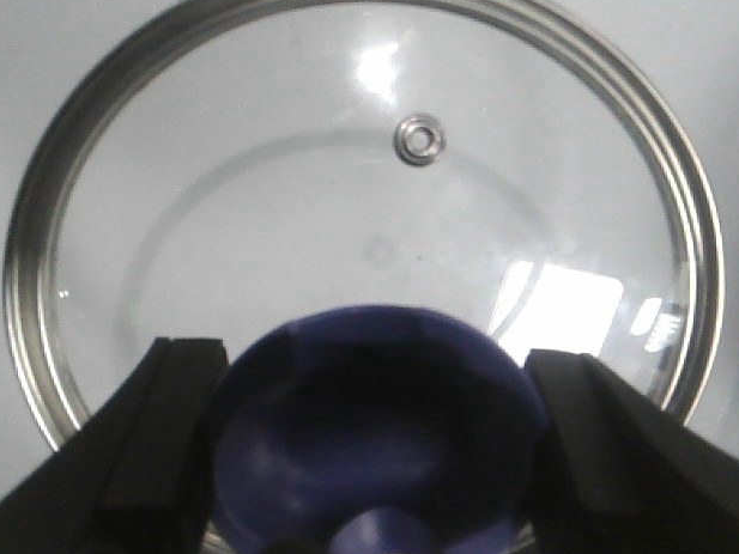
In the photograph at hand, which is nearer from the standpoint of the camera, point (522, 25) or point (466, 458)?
point (466, 458)

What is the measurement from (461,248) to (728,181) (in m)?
0.094

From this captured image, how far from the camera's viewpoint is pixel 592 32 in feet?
0.507

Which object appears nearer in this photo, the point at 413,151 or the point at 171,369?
the point at 171,369

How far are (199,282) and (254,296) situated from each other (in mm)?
19

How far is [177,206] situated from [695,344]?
16.7cm

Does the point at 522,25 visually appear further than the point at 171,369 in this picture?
Yes

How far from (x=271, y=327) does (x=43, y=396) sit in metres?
0.075

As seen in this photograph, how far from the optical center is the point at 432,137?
0.192 m

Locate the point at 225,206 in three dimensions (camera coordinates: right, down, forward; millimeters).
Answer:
(-48, -24, 197)

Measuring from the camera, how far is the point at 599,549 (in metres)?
0.079

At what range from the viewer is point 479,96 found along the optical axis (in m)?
0.188

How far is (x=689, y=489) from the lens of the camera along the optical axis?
0.075 metres

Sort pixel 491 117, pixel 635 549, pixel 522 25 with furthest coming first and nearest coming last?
1. pixel 491 117
2. pixel 522 25
3. pixel 635 549

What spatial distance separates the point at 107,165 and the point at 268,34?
68 millimetres

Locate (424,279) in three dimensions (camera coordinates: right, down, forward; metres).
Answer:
(0.019, 0.001, 0.206)

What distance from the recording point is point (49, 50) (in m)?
0.178

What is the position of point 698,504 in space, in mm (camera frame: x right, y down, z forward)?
(40, 28, 73)

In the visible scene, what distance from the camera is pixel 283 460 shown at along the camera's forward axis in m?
0.090

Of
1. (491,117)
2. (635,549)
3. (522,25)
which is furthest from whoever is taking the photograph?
(491,117)

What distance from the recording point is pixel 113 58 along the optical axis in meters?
0.145

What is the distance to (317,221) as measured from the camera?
19.8 cm

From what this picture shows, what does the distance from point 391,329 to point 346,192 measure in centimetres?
11.6
